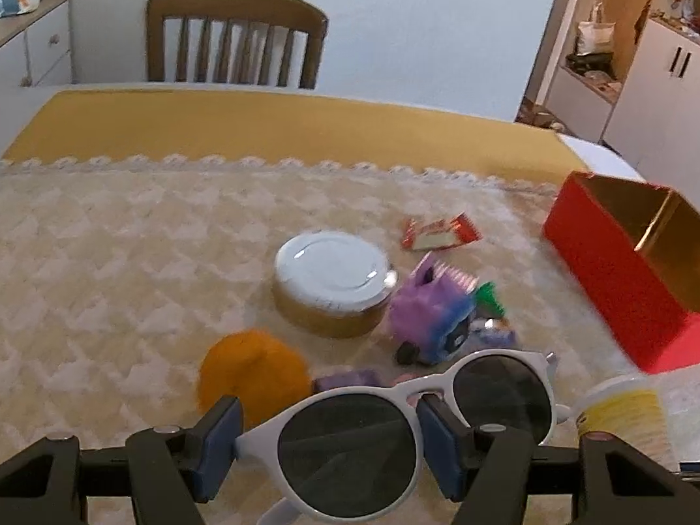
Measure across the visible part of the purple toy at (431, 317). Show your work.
Physical size ~ 4.8 cm
Edges: (393, 296), (466, 337)
Apparent size = sqrt((466 - 393)**2 + (337 - 296)**2) = 84 px
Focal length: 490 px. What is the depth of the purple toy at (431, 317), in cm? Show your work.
Distance from the camera = focal length * physical size / apparent size = 490 * 4.8 / 84 = 28.0 cm
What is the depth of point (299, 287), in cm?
28.4
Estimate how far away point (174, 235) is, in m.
0.337
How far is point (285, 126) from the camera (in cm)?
48.7
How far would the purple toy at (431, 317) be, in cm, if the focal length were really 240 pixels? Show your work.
Distance from the camera = focal length * physical size / apparent size = 240 * 4.8 / 84 = 13.7 cm
